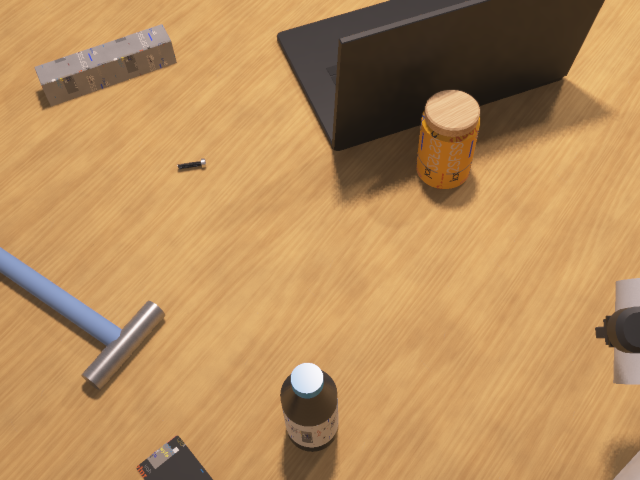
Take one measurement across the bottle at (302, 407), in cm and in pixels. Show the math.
Actual size ≈ 5.3 cm
Edges: (282, 408), (337, 406)
Size in the image = √((337 - 282)² + (408 - 406)²) = 55 px
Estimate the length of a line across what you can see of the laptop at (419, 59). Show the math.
Actual size ≈ 39.8 cm
Edges: (304, 93), (601, 6)
Size in the image = √((601 - 304)² + (93 - 6)²) = 309 px
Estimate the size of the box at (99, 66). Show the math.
Actual size ≈ 18.8 cm
Edges: (42, 87), (171, 42)
Size in the image = √((171 - 42)² + (87 - 42)²) = 137 px
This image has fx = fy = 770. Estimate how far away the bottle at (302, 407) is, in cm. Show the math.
Depth = focal length · actual size / size in the image = 770 · 5.3 / 55 = 74.2 cm
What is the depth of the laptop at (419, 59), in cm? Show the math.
Depth = focal length · actual size / size in the image = 770 · 39.8 / 309 = 99.2 cm
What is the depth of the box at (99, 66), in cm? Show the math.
Depth = focal length · actual size / size in the image = 770 · 18.8 / 137 = 105.7 cm
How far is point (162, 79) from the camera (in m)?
1.11
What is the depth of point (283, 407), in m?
0.74
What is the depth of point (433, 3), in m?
1.17
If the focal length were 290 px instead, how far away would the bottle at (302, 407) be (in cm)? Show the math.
Depth = focal length · actual size / size in the image = 290 · 5.3 / 55 = 27.9 cm
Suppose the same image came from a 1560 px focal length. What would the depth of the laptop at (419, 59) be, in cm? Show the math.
Depth = focal length · actual size / size in the image = 1560 · 39.8 / 309 = 200.9 cm
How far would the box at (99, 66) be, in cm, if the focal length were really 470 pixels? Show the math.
Depth = focal length · actual size / size in the image = 470 · 18.8 / 137 = 64.5 cm
